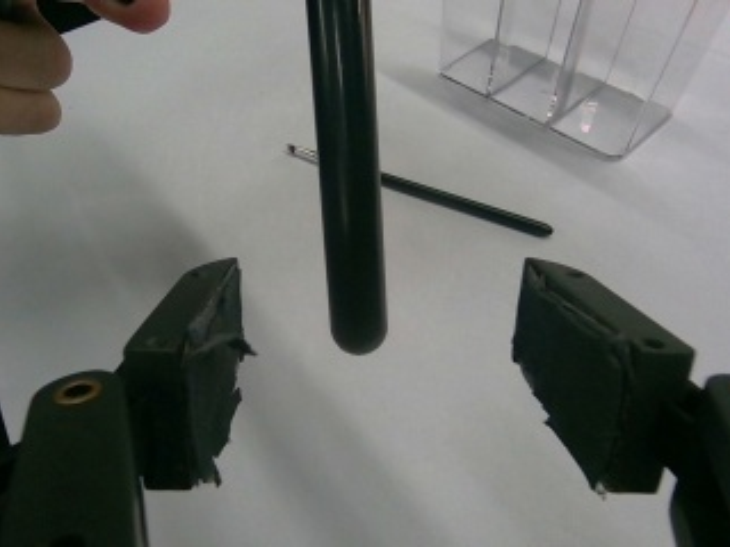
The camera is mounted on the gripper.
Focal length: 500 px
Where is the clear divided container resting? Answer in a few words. On the flat surface
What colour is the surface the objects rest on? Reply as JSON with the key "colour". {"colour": "white"}
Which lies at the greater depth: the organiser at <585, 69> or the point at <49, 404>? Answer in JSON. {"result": "organiser at <585, 69>"}
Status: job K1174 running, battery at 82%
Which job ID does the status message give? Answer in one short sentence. The job ID is K1174.
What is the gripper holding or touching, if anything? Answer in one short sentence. The gripper is open and isn't holding anything.
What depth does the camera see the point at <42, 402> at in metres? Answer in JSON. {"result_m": 0.063}
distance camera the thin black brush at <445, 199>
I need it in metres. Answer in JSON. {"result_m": 0.253}
